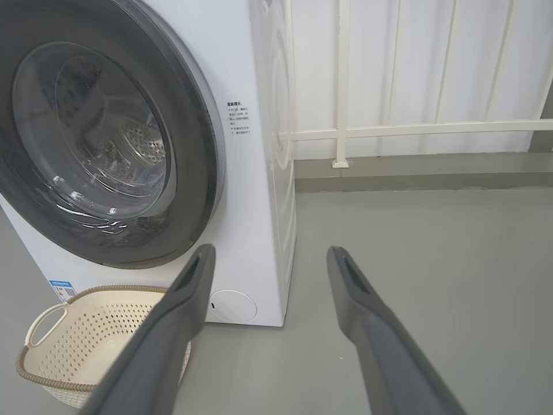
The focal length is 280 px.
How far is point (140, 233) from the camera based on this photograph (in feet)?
1.633

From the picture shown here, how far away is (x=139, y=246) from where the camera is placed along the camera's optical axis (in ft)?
1.649

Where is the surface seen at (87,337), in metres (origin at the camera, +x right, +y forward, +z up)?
(-0.422, 0.601, -0.291)

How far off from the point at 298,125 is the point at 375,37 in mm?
433

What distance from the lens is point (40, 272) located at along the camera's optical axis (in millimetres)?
894

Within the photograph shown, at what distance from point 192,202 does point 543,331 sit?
0.734m

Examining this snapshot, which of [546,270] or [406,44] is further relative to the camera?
[406,44]

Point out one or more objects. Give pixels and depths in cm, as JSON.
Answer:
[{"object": "low grey kerb", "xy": [441, 172], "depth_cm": 116.7}, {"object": "white barred railing", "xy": [441, 126], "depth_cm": 117.1}]

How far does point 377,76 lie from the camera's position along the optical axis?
113.3 centimetres

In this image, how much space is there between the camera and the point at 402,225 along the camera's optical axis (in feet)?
3.225

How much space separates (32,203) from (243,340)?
1.664 feet

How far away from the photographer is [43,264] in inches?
24.55

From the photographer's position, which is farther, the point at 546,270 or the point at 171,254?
the point at 546,270

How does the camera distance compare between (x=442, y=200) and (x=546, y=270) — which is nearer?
(x=546, y=270)

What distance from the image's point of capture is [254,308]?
596 mm

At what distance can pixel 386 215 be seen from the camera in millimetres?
1050

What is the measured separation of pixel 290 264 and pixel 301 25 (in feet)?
2.936

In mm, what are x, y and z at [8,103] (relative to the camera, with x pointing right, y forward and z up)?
(-455, 440, 177)
